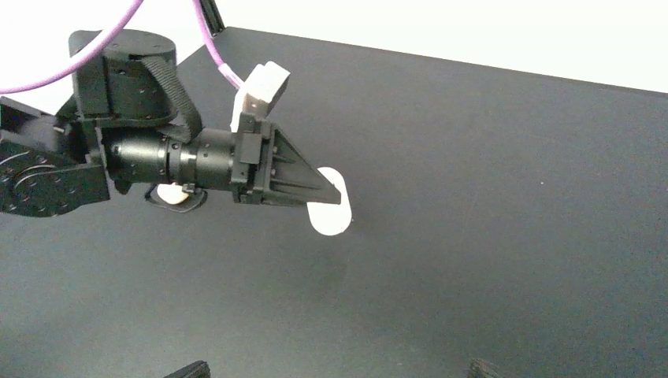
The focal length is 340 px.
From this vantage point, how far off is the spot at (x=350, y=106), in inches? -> That's 21.5 inches.
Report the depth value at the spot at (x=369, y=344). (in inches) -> It's roughly 12.7 inches from the lens.
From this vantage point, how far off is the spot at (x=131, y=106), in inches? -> 9.9 inches or so.
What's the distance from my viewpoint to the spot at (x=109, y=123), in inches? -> Somewhere near 10.0 inches.
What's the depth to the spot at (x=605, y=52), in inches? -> 19.2 inches from the camera.
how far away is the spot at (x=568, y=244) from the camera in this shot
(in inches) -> Roughly 14.0 inches.
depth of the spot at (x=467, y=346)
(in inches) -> Approximately 12.2 inches.
